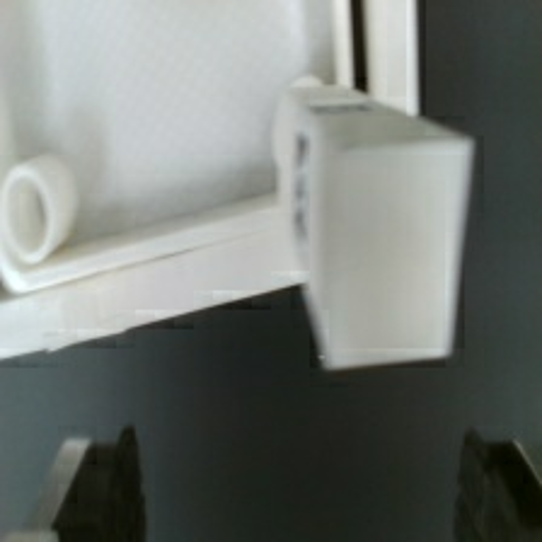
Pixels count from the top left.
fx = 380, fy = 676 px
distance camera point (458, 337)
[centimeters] 24.7
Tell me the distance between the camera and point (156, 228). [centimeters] 23.7
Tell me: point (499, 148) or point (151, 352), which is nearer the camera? point (499, 148)
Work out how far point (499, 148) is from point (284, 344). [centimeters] 14.7
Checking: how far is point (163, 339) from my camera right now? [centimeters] 26.5
